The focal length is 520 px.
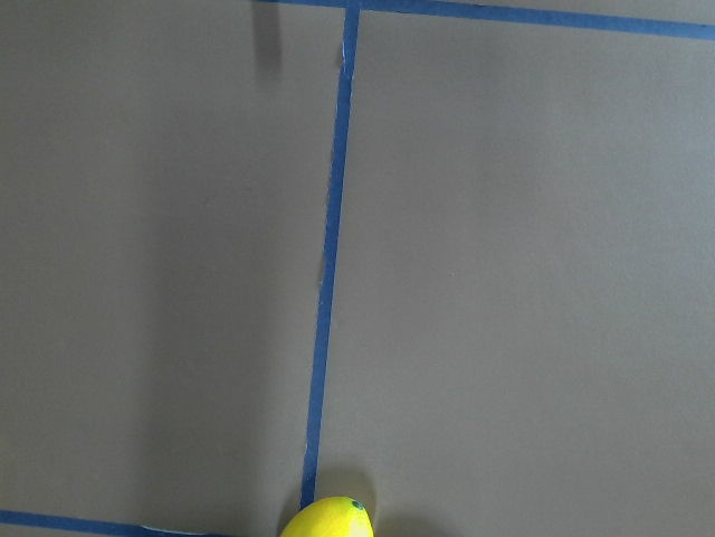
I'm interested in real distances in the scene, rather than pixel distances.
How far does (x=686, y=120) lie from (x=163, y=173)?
373 millimetres

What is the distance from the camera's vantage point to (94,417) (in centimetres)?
37.9

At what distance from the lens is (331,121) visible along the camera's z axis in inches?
14.49

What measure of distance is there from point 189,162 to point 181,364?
0.146 meters

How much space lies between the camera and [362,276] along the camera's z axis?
14.64 inches

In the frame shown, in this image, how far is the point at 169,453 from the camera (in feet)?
1.244

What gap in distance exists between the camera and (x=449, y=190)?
0.368 meters

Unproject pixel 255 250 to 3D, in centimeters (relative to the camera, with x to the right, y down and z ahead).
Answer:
(-7.5, -1.2, 37.2)

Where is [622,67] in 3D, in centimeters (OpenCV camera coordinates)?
(18.6, -14.0, 36.3)

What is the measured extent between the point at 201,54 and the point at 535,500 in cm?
40.1

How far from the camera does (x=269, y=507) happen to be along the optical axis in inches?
14.93

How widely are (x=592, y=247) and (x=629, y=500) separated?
18.6cm

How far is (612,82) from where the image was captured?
14.31 inches

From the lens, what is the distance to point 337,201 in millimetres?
370

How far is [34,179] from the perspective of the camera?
37.3 centimetres

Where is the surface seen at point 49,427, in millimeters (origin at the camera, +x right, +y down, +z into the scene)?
(-228, 119, 380)

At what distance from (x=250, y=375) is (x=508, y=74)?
0.283m

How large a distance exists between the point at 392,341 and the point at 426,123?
0.158 metres
